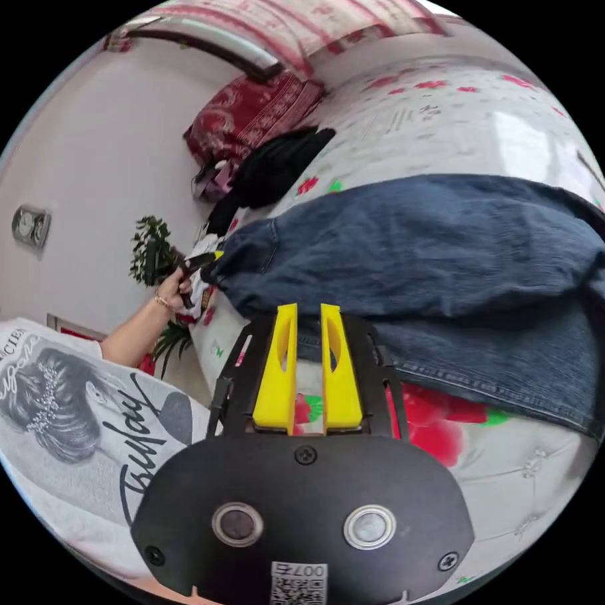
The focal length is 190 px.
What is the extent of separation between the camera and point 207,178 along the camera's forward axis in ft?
3.65

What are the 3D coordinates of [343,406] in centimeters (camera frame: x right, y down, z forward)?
(1.6, 3.9, 6.2)

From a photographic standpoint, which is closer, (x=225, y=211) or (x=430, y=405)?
(x=430, y=405)

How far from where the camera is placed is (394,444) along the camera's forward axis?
4.3cm

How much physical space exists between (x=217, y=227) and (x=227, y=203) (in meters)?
0.18

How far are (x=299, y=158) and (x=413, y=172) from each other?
1.580 ft

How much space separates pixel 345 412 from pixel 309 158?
0.81 meters

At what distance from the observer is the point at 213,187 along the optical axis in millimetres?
1094

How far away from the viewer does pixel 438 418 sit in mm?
138

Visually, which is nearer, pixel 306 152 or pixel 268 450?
pixel 268 450

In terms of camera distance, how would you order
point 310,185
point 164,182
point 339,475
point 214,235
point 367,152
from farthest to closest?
1. point 164,182
2. point 214,235
3. point 310,185
4. point 367,152
5. point 339,475

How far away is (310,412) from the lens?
9.53 inches

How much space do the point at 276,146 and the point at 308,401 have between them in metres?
0.75

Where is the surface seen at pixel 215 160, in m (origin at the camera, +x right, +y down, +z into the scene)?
(-0.593, -1.002, 1.005)

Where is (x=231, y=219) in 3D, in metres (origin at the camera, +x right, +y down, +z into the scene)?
(-0.421, -0.502, 1.007)

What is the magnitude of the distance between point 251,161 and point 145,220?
31.98 inches

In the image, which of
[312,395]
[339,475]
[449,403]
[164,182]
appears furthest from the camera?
[164,182]

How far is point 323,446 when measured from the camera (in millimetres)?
44

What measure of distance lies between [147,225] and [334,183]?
3.674 feet

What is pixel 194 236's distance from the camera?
4.775 ft

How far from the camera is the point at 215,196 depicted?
1210 mm

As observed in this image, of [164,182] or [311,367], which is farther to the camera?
[164,182]

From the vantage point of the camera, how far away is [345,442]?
4.5 cm
